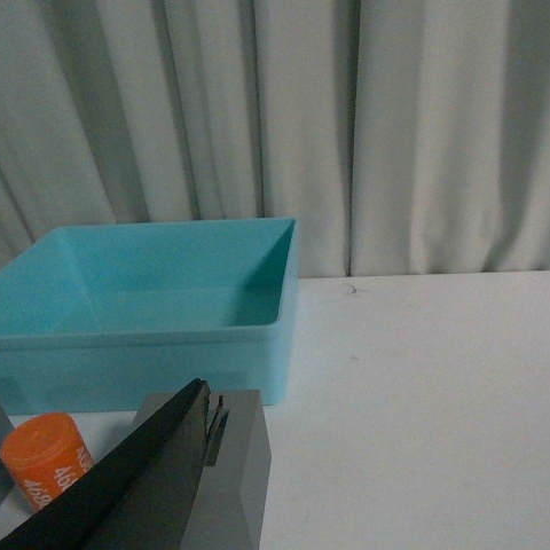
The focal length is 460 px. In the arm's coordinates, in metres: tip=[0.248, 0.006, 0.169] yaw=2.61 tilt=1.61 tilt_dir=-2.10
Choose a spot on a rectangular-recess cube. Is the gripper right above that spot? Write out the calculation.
Rectangular-recess cube: pixel (237, 474)
Spot straight below the gripper: below the image
Error right in the image ≈ -0.078 m
Error up in the image ≈ 0.119 m
Image right, in the arm's axes = (cos(yaw), sin(yaw)) = (cos(2.61), sin(2.61)) = (-0.862, 0.507)
Image up, in the arm's axes = (-sin(yaw), cos(yaw)) = (-0.507, -0.862)
Move = error right * image right + error up * image up = -0.078 * (-0.862, 0.507) + 0.119 * (-0.507, -0.862) = (0.007, -0.142) m
Goal = tip + move = (0.248, 0.006) + (0.007, -0.142) = (0.255, -0.136) m
Length of the move = sqrt(0.007^2 + (-0.142)^2) = 0.142 m
Lined up (within 0.02 m)? 0.142 >= 0.02, so no
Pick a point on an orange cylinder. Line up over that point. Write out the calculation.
Orange cylinder: pixel (46, 457)
Spot straight below the gripper: below the image
Error right in the image ≈ -0.213 m
Error up in the image ≈ 0.136 m
Image right, in the arm's axes = (cos(yaw), sin(yaw)) = (cos(2.61), sin(2.61)) = (-0.862, 0.507)
Image up, in the arm's axes = (-sin(yaw), cos(yaw)) = (-0.507, -0.862)
Move = error right * image right + error up * image up = -0.213 * (-0.862, 0.507) + 0.136 * (-0.507, -0.862) = (0.115, -0.225) m
Goal = tip + move = (0.248, 0.006) + (0.115, -0.225) = (0.363, -0.219) m
Length of the move = sqrt(0.115^2 + (-0.225)^2) = 0.253 m
Already lined up (within 0.02 m)? 0.253 >= 0.02, so no
